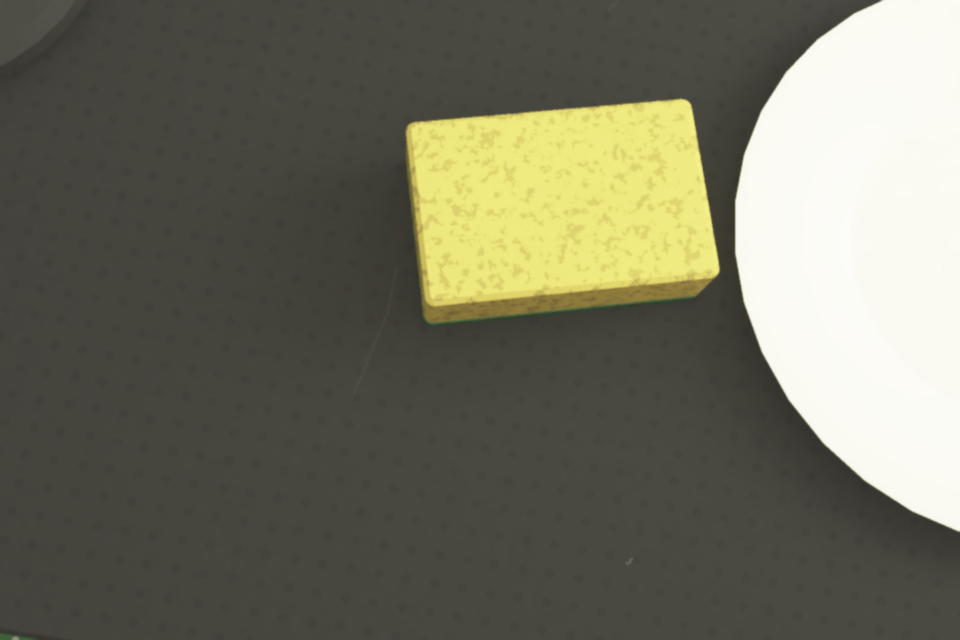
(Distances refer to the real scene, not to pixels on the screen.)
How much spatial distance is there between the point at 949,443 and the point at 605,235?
6.23 inches

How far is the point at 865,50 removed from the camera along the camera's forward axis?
0.479 metres

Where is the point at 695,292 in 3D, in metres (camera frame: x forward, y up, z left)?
(0.448, 0.011, -0.084)

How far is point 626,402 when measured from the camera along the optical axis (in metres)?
0.450

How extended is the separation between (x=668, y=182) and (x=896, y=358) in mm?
119

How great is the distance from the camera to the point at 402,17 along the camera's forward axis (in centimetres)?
48.2

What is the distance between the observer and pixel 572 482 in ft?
1.449

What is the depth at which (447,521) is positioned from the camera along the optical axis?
1.428ft

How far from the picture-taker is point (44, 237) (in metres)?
0.450

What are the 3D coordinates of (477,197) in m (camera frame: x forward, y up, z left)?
(0.426, 0.046, 0.001)

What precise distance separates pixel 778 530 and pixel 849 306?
9.4cm

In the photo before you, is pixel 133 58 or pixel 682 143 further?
pixel 133 58

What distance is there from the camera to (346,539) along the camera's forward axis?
0.431 metres

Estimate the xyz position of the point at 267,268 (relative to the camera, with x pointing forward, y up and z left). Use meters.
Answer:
(0.453, 0.020, 0.084)

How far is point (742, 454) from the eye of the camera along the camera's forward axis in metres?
0.449

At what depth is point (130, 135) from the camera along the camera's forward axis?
462mm

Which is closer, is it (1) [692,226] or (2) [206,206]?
(1) [692,226]

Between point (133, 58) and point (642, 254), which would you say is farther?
point (133, 58)

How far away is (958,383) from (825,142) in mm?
111

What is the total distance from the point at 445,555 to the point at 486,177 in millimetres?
143

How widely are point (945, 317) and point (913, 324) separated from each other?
14 millimetres
